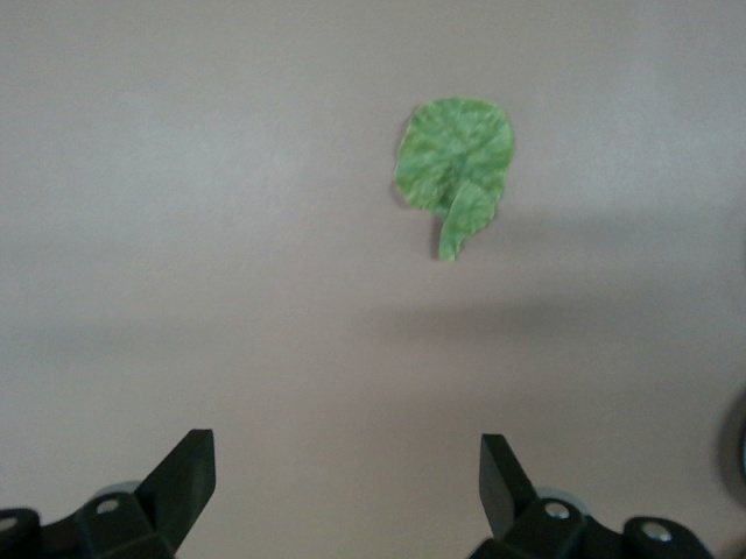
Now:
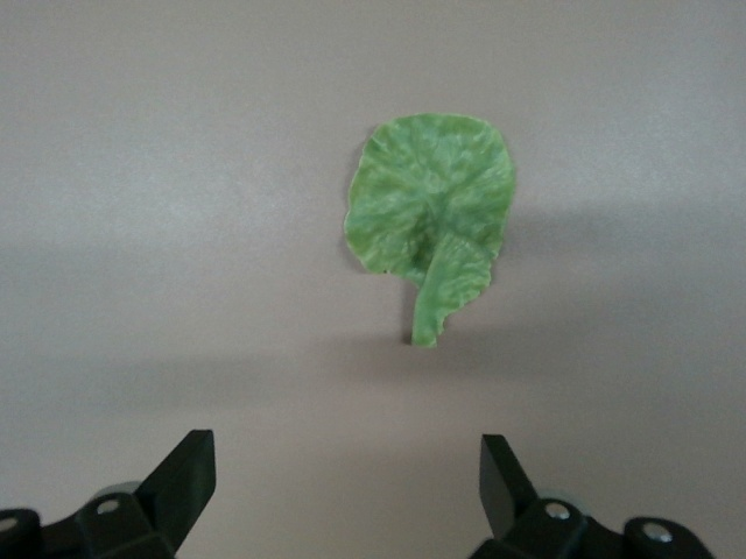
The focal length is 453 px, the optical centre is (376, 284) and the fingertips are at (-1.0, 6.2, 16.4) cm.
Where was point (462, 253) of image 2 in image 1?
[474, 195]
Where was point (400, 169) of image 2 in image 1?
[434, 136]
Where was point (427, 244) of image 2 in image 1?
[450, 189]
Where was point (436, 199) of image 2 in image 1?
[458, 158]
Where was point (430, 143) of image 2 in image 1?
[455, 118]
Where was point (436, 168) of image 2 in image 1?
[459, 135]
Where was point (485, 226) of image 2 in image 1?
[491, 178]
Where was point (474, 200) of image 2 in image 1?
[485, 159]
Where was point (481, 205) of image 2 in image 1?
[489, 162]
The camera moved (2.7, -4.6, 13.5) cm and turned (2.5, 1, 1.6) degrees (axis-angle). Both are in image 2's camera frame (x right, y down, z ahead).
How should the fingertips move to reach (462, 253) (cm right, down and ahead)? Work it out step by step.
Match in image 1: (474, 195)
Lens distortion: small
Corrected for the turn = (474, 195) rotated by (-2.5, -1, -1.6) degrees = (463, 213)
Parallax in y = 213 - 253 = -40 px
Pixels from centre = 213 - 284 = -71 px
Depth = (focal length · move down - pixels from centre · move ahead) / parallax = (453 · (-4.6) - (-71) · 13.5) / (-40) = (-2083.8 - (-958.5)) / (-40) = -1125.3 / (-40) = 28.1 cm
Right of the camera = (x - centre x) · depth / focal length = (462 - 376) · 28.1 / 453 = 5.3 cm
Down from the camera = (y - centre y) · depth / focal length = (253 - 284) · 28.1 / 453 = -1.9 cm
Offset = (right, down, depth) - fingertips = (5.3, -1.9, 28.1) - (-1.0, 6.2, 16.4) = (6.3, -8.1, 11.7) cm
Between the fingers? no
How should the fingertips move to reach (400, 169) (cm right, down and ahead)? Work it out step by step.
Match in image 1: (434, 136)
Lens distortion: small
Corrected for the turn = (434, 136) rotated by (-2.5, -1, -1.6) degrees = (421, 156)
Parallax in x = 421 - 400 = 21 px
Pixels from centre = 421 - 376 = 45 px
Depth = (focal length · move right - pixels from centre · move ahead) / parallax = (453 · 2.7 - 45 · 13.5) / 21 = (1223.1 - 607.5) / 21 = 615.6 / 21 = 29.3 cm
Right of the camera = (x - centre x) · depth / focal length = (400 - 376) · 29.3 / 453 = 1.6 cm
Down from the camera = (y - centre y) · depth / focal length = (169 - 284) · 29.3 / 453 = -7.4 cm
Offset = (right, down, depth) - fingertips = (1.6, -7.4, 29.3) - (-1.0, 6.2, 16.4) = (2.6, -13.6, 12.9) cm
Between the fingers? no
